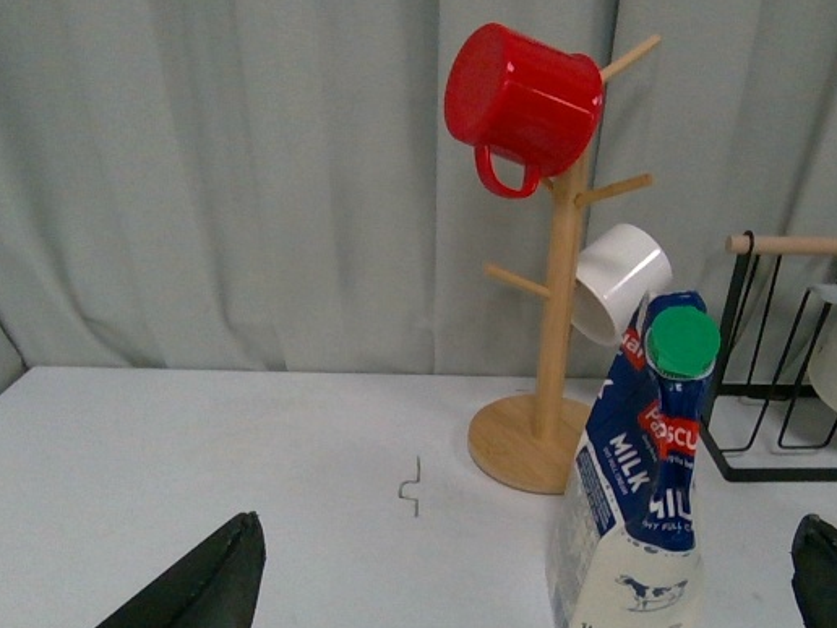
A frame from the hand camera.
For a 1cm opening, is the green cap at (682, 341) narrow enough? No.
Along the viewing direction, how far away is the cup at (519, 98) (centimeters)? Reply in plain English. In camera coordinates, the cup at (519, 98) has a depth of 35.1cm.
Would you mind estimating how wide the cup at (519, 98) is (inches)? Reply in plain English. In reality, the cup at (519, 98) is 3.5in wide.
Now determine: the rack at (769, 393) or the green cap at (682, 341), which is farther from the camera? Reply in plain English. Of the rack at (769, 393) and the green cap at (682, 341), the one farther from the camera is the rack.
